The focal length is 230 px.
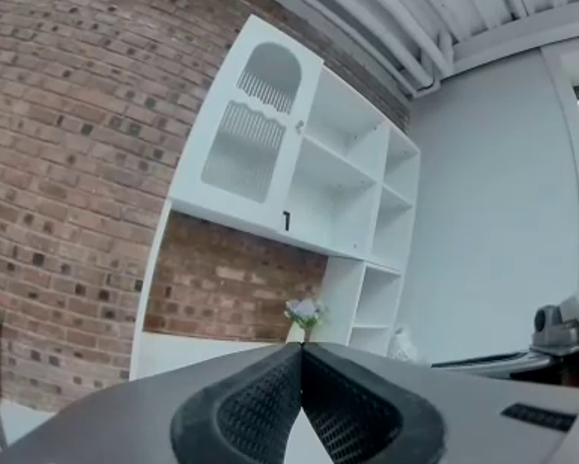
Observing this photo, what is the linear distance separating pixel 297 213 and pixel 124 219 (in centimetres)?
65.5

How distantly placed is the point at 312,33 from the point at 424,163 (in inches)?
43.14

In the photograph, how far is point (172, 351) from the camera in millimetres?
685

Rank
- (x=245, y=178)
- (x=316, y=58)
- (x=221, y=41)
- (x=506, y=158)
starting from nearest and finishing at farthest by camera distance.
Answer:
(x=245, y=178), (x=316, y=58), (x=221, y=41), (x=506, y=158)

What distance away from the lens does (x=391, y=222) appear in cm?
107.6

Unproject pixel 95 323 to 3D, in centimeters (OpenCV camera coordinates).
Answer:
(-67.6, 31.7, 62.6)

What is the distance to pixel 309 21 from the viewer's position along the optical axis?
106.7 cm

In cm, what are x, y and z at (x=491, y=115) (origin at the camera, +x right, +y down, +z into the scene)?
(123.5, -72.0, 101.3)

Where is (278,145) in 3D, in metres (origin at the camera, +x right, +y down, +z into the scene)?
(-0.031, -0.249, 0.627)

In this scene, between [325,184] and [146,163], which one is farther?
[325,184]

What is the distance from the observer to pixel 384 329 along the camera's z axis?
960 mm

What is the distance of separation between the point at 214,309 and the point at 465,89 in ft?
6.618

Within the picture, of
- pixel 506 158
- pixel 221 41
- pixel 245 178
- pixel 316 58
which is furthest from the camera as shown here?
pixel 506 158

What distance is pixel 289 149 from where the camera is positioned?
0.642 meters

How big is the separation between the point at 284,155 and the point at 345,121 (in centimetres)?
53.8

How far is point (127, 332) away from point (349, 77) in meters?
1.713

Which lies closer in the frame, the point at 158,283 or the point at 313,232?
the point at 158,283

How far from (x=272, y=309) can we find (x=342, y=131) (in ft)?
3.019

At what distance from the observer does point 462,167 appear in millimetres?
1142

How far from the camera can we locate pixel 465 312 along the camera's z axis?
0.961m

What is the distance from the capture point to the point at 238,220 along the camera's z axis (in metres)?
0.596

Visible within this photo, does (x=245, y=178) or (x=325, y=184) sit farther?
(x=325, y=184)

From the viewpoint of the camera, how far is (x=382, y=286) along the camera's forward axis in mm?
1029
